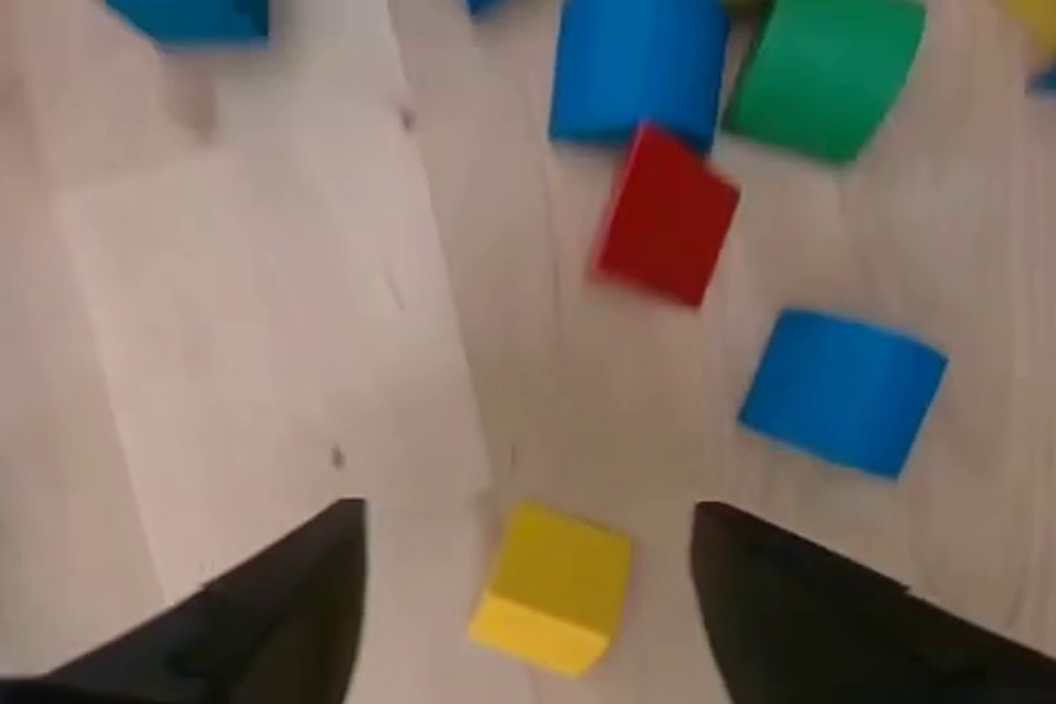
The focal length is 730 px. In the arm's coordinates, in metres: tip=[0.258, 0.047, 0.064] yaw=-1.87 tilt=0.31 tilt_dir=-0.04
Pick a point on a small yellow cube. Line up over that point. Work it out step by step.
Small yellow cube: pixel (550, 590)
Spot straight below the gripper: (537, 471)
Error right in the image ≈ 0.003 m
Error up in the image ≈ -0.027 m
Image right, in the arm's axes = (cos(yaw), sin(yaw)) = (cos(-1.87), sin(-1.87)) = (-0.295, -0.956)
Image up, in the arm's axes = (-sin(yaw), cos(yaw)) = (0.956, -0.295)
Move = error right * image right + error up * image up = 0.003 * (-0.295, -0.956) + (-0.027) * (0.956, -0.295) = (-0.027, 0.005) m
Target = tip + move = (0.258, 0.047) + (-0.027, 0.005) = (0.231, 0.052) m
Length of the move = sqrt((-0.027)^2 + 0.005^2) = 0.027 m
Already lined up (within 0.02 m)? 0.027 >= 0.02, so no
